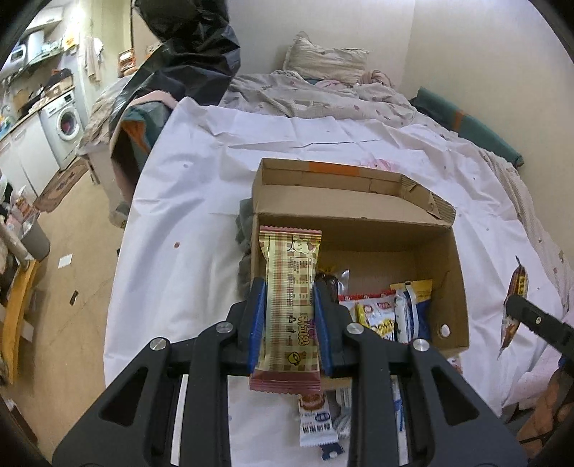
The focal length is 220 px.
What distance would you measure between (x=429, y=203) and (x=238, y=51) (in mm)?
777

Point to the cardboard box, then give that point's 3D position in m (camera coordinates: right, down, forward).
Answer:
[355,273], at (0.102, 0.066, 0.321)

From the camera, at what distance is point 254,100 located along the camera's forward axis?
0.813 m

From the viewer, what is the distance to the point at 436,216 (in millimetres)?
296

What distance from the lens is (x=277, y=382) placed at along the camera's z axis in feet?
0.306

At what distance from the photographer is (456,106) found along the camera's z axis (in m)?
0.901

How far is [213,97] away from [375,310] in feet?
2.298

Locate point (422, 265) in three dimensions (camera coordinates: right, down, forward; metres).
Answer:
(0.229, 0.060, 0.326)

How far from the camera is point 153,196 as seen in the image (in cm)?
35.0

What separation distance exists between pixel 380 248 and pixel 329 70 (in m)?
1.406

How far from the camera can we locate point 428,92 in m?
1.079

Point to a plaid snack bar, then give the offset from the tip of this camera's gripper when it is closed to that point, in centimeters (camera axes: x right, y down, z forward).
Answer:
(290,302), offset (0.1, 0.2, -2.2)

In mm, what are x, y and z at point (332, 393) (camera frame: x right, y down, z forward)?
(54, 202, 215)

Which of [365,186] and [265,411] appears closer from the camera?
[265,411]

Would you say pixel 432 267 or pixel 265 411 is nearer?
pixel 265 411

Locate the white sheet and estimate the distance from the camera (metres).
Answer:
[179,223], 0.376 metres

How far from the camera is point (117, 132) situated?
1.113 ft

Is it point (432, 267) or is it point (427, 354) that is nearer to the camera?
point (427, 354)

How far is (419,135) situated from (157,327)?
1.028m

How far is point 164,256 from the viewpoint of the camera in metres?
0.330
